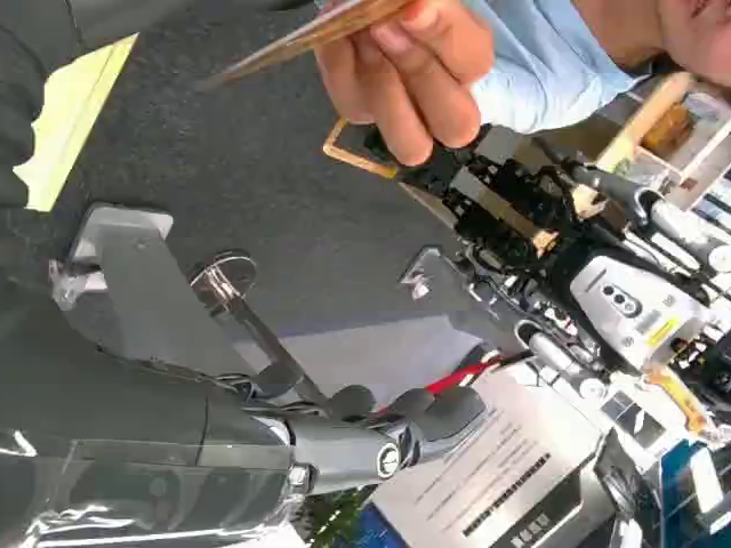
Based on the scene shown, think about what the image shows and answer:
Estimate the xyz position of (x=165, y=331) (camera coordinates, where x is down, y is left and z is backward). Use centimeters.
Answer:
(15.9, 55.4, -135.4)

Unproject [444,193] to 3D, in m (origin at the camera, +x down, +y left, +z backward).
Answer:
(-0.350, -0.343, -2.155)

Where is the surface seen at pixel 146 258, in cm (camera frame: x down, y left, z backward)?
(-4.8, 68.0, -152.3)

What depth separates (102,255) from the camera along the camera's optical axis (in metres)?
1.498

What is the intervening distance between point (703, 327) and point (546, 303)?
0.504 metres

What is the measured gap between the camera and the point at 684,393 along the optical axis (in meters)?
1.534

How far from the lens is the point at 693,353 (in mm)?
1593

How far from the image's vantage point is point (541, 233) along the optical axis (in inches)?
75.07

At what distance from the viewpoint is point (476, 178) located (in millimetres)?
2105

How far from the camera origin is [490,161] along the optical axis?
2.033 meters

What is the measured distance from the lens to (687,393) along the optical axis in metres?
1.535

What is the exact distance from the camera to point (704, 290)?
160.1cm

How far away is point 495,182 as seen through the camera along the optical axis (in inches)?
79.01

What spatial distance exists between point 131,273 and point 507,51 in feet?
4.030

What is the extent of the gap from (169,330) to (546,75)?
1.133 metres
